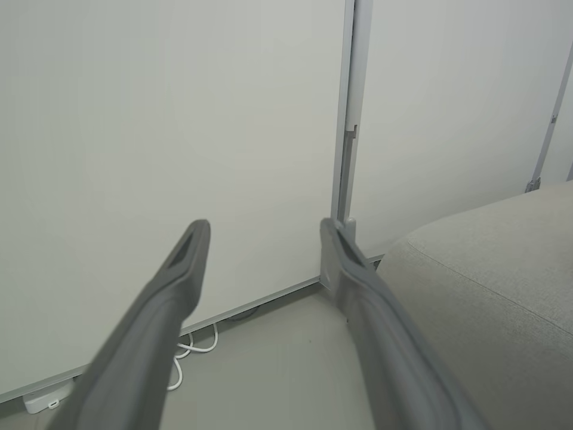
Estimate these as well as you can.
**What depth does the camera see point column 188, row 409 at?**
About 589 mm.

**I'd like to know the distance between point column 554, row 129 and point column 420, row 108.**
About 882 mm.

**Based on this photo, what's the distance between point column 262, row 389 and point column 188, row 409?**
About 157 mm.

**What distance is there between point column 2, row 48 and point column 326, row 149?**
About 612 mm.

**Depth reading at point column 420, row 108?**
About 827 mm.

